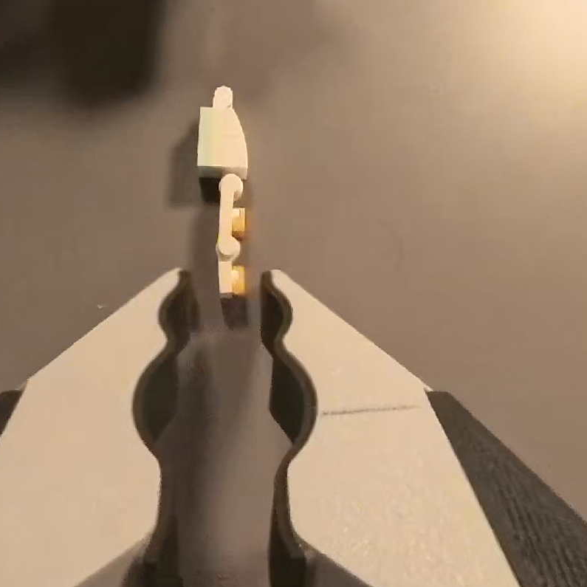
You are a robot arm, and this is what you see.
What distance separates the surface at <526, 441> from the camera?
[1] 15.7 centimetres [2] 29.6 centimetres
[1]
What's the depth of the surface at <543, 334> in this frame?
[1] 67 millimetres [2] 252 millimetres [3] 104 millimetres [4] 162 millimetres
[4]
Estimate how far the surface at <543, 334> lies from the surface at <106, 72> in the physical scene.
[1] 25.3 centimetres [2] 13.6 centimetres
[2]
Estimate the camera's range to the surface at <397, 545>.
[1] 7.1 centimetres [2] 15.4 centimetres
[1]
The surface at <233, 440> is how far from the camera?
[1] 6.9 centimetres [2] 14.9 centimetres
[2]
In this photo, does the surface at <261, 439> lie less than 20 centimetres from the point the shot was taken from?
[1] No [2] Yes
[2]
